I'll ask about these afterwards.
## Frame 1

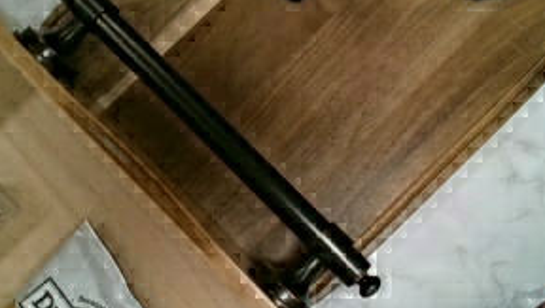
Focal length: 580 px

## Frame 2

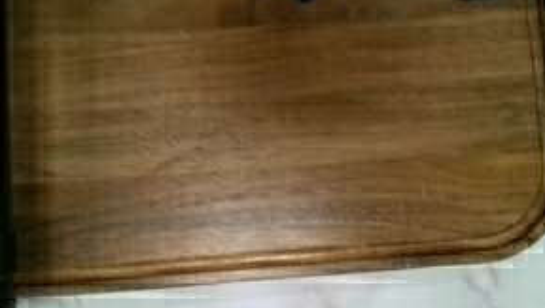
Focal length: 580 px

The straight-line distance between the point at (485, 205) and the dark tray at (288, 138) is 12.1 cm.
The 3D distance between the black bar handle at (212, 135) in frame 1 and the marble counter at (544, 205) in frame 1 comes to 26.2 cm.
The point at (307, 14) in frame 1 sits 45.8 cm from the camera.
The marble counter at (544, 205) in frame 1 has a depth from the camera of 45.1 cm.
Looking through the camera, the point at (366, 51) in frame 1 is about 45.3 cm away.
